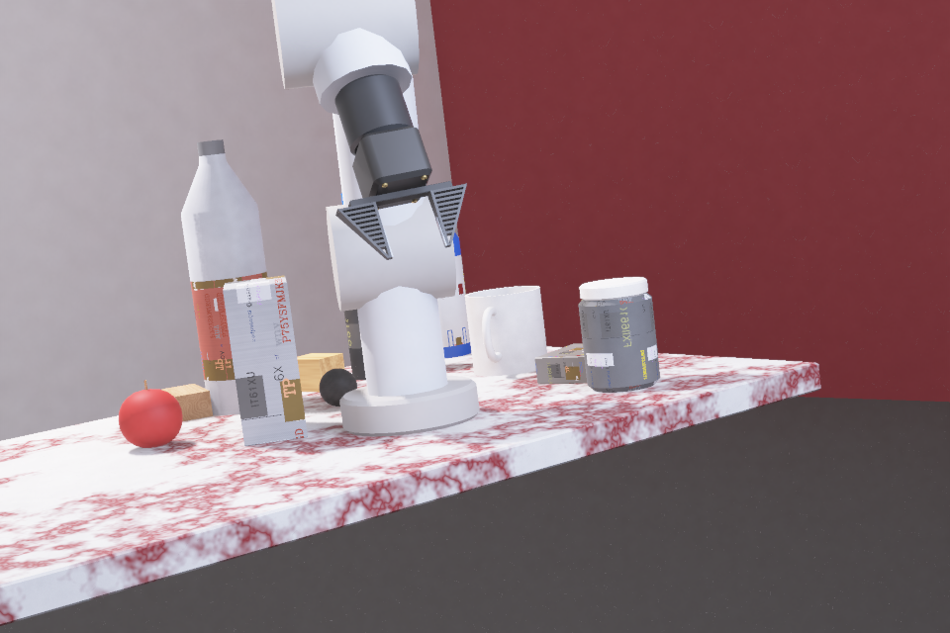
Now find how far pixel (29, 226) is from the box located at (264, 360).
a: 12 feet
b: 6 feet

a

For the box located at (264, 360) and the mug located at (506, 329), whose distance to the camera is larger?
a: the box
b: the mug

b

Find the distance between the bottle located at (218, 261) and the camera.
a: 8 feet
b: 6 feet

b

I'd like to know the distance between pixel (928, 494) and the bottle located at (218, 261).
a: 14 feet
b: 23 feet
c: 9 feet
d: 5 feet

c

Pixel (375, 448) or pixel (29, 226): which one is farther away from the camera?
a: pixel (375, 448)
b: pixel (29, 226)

b

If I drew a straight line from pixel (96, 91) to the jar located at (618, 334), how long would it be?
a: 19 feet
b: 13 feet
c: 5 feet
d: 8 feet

b

